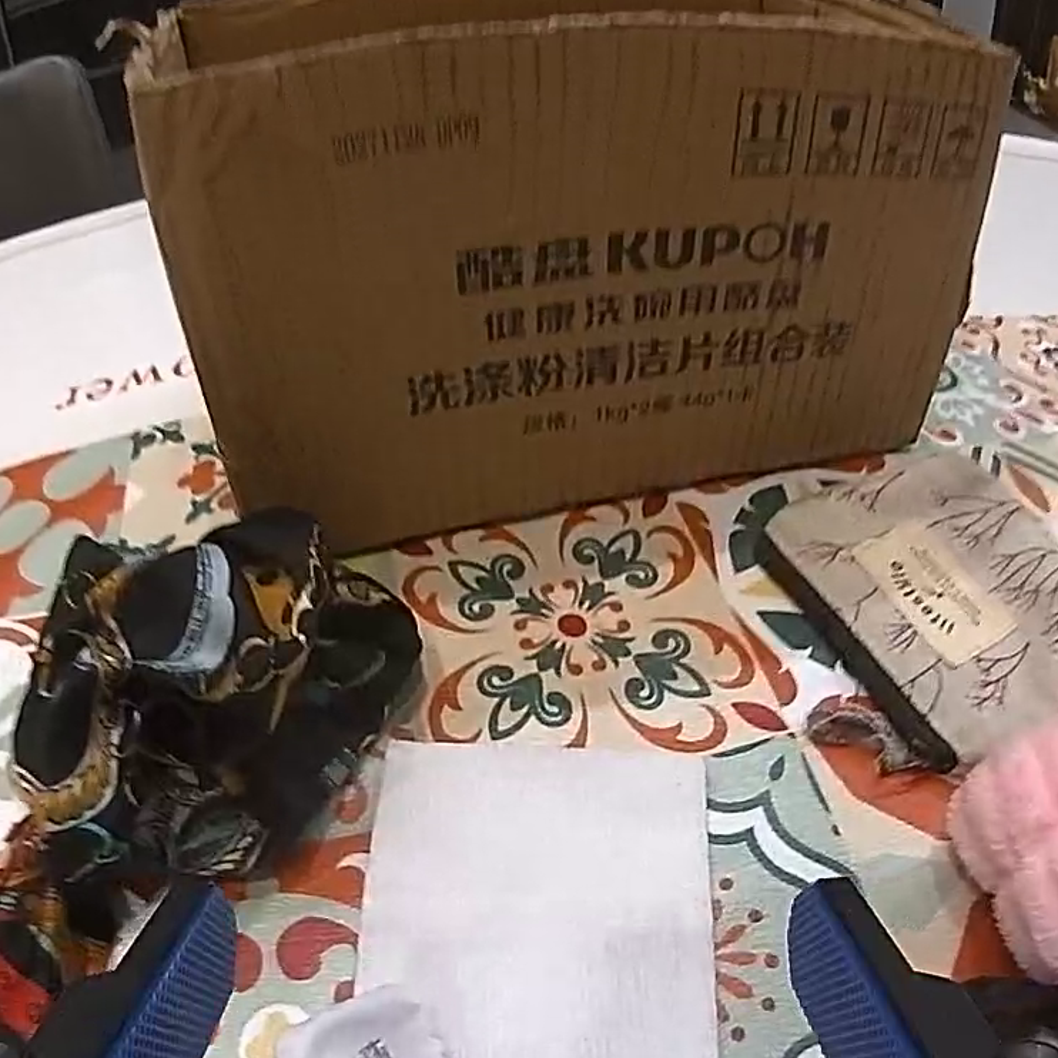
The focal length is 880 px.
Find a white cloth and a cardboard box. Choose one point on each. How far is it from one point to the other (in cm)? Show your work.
White cloth: pixel (533, 883), depth ≈ 19.3 cm
Cardboard box: pixel (502, 238), depth ≈ 19.1 cm
Offset across the image ≈ 15.0 cm
Depth offset = 19.3 - 19.1 = 0.2 cm
Distance = √(offset across the image² + depth offset²) = √(15.0² + 0.2²) = 15.0 cm
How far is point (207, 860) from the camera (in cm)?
19.0
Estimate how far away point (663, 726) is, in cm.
22.3
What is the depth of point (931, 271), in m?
0.22
